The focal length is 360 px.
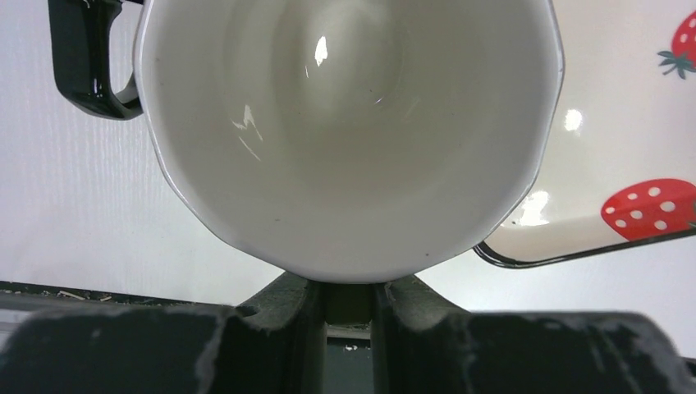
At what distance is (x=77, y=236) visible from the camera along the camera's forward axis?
0.748 ft

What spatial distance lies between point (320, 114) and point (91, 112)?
3.00 inches

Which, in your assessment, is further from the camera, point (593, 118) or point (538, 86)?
point (593, 118)

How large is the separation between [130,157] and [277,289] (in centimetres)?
17.4

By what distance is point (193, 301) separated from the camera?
251 mm

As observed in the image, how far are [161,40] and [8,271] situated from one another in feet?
0.869

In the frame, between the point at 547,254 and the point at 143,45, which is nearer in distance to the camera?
the point at 143,45

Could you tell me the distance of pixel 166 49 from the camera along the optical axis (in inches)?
2.79

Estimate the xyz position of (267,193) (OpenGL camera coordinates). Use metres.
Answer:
(-0.021, 0.001, -0.088)

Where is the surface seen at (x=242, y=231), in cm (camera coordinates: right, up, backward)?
(-2.5, -0.7, -7.9)

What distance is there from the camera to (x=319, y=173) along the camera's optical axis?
10.1 cm

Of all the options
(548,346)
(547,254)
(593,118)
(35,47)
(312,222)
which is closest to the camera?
(548,346)

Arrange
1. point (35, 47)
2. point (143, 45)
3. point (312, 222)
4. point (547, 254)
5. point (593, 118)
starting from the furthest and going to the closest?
1. point (547, 254)
2. point (593, 118)
3. point (35, 47)
4. point (312, 222)
5. point (143, 45)

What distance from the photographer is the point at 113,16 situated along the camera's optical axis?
0.107m

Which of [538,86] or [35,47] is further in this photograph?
[35,47]

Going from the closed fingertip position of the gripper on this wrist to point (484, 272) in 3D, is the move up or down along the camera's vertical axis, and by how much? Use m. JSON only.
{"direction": "down", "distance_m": 0.034}

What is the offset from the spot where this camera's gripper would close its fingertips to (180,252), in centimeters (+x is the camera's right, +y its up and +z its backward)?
(-11.4, -1.8, -8.7)

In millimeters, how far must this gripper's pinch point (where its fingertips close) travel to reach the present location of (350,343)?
151

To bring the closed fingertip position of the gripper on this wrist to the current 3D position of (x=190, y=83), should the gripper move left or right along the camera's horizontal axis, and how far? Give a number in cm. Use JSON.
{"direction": "left", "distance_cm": 3.4}

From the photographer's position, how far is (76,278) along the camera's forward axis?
0.239 metres

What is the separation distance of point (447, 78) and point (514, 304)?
224 millimetres

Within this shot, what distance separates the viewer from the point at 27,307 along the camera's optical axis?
0.804ft

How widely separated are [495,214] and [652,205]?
0.234 meters

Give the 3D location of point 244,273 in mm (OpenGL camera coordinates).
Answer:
(-76, -52, -244)

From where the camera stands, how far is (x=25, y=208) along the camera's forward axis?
0.219 metres

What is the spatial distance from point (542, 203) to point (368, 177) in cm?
18.3

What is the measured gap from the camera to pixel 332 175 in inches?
3.96
